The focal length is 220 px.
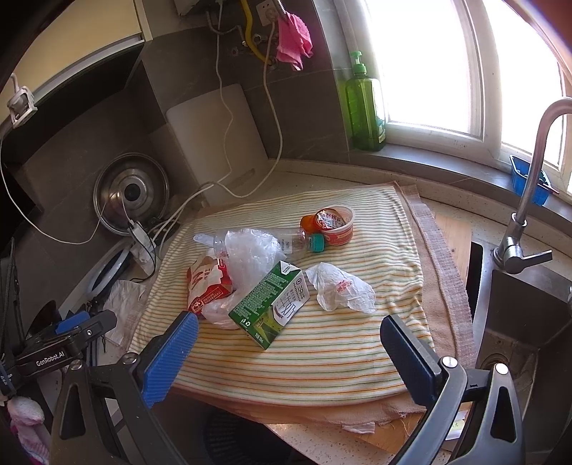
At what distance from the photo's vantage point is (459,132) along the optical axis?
40.3 cm

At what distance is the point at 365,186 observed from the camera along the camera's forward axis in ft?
1.687

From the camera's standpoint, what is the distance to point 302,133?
0.600 m

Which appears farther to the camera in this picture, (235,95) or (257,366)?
(235,95)

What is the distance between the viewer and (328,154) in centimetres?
60.3

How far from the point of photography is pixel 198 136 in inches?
21.41

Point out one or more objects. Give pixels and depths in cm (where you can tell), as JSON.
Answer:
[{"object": "green milk carton", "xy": [272, 304], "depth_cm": 26.1}, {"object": "clear bottle", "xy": [293, 241]}, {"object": "striped cloth", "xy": [322, 354], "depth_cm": 25.3}, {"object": "sink", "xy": [518, 322]}, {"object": "clear plastic bag", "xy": [250, 257]}, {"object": "dark mesh bin", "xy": [232, 440]}]

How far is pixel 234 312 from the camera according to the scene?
263 millimetres

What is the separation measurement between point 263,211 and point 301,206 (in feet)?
0.323

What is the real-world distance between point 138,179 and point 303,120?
0.585 metres

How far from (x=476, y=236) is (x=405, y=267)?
8.66 inches

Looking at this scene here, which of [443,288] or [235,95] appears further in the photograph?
[235,95]

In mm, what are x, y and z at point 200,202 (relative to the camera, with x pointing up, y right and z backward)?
(146, -278, -649)

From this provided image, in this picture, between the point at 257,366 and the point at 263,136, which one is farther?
the point at 263,136

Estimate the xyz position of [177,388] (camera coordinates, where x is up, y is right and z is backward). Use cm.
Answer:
(-23.3, -18.5, -28.0)

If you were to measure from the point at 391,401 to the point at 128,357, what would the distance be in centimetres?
25.7

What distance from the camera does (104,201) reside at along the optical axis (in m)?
0.546

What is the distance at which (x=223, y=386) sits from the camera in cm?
26.3
